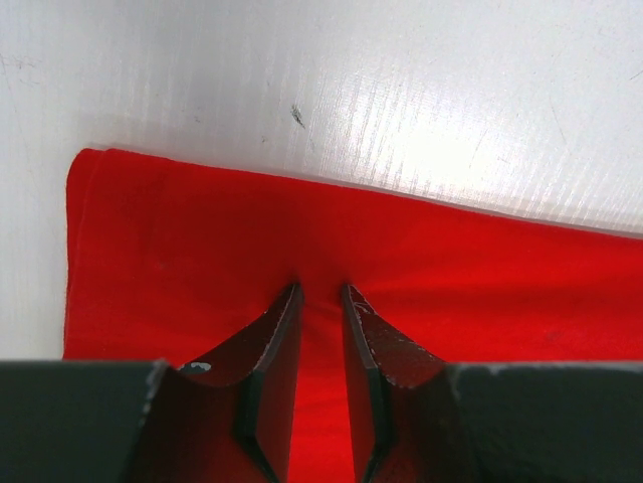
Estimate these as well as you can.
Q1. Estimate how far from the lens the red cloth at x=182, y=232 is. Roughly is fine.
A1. 13 centimeters

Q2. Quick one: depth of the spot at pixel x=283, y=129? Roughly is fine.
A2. 13 centimeters

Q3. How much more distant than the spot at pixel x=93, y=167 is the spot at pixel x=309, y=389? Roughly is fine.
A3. 4 centimeters

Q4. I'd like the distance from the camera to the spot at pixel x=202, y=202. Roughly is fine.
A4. 13 centimeters

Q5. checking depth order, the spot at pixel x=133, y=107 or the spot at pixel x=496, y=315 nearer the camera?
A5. The spot at pixel x=133, y=107

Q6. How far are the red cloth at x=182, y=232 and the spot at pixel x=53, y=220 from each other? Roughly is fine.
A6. 5 centimeters

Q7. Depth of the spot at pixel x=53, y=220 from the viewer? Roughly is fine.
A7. 14 centimeters

